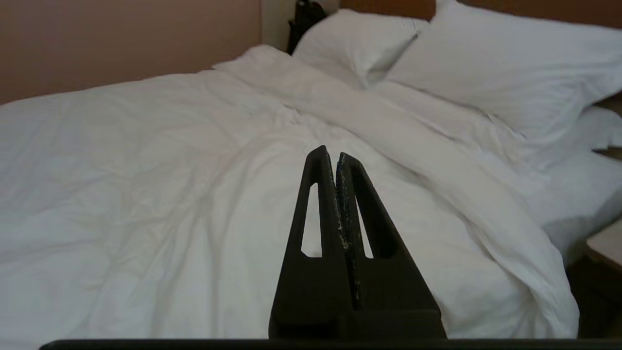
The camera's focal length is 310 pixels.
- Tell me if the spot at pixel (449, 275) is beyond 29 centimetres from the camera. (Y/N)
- Y
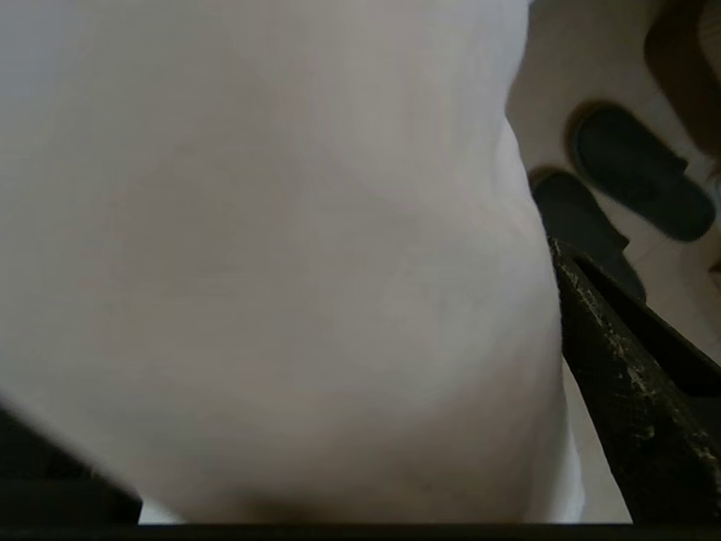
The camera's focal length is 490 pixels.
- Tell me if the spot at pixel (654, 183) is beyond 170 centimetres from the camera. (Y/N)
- N
